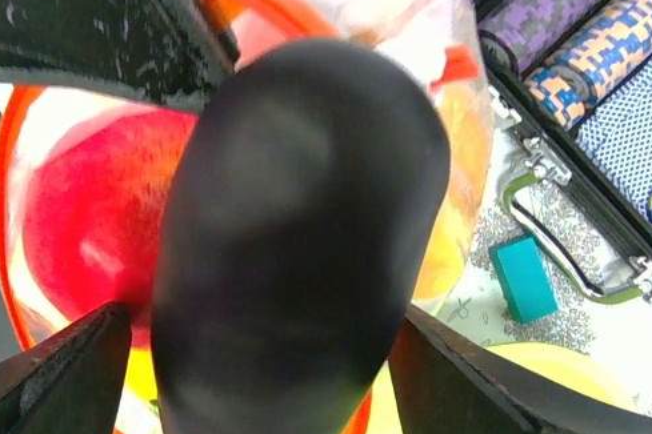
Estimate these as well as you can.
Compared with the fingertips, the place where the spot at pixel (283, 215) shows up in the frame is higher.
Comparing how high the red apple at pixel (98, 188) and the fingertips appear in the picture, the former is higher.
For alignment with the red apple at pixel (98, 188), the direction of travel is left.
